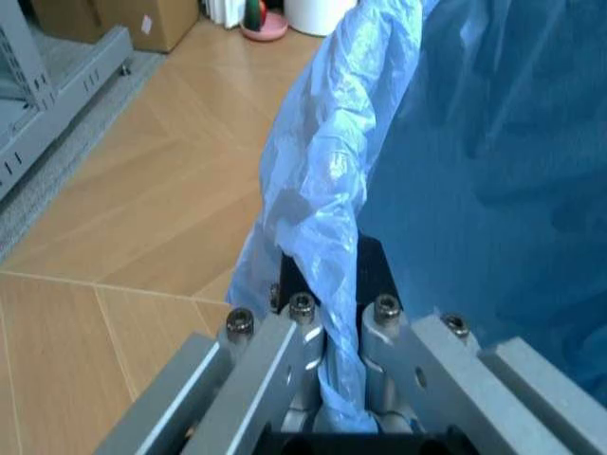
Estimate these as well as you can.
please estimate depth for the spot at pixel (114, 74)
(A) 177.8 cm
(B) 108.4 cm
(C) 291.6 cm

(B) 108.4 cm

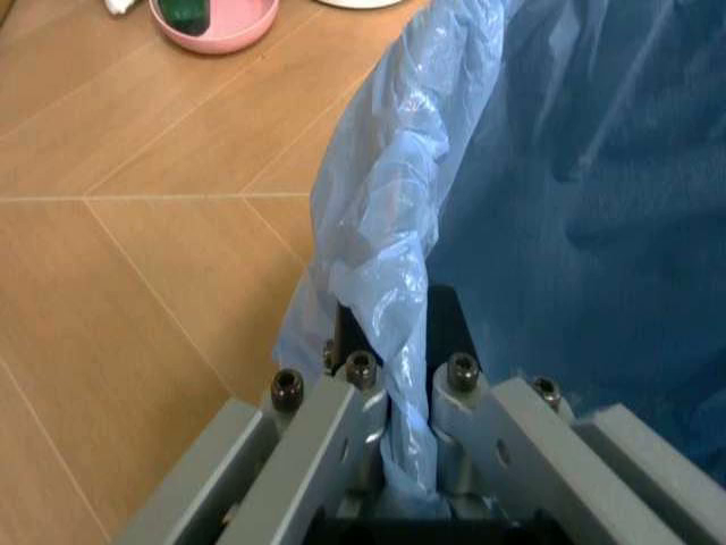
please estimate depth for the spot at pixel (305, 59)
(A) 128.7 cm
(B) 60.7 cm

(B) 60.7 cm

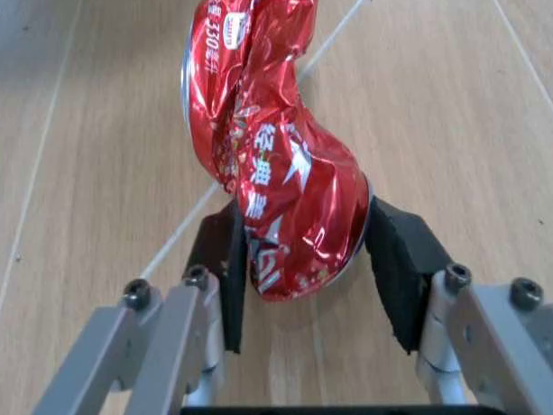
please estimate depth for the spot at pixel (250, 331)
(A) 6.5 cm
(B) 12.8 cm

(B) 12.8 cm

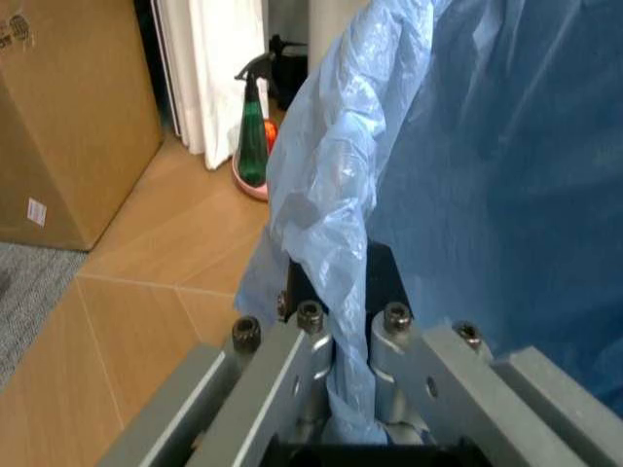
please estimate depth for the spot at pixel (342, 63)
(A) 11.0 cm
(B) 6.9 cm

(A) 11.0 cm

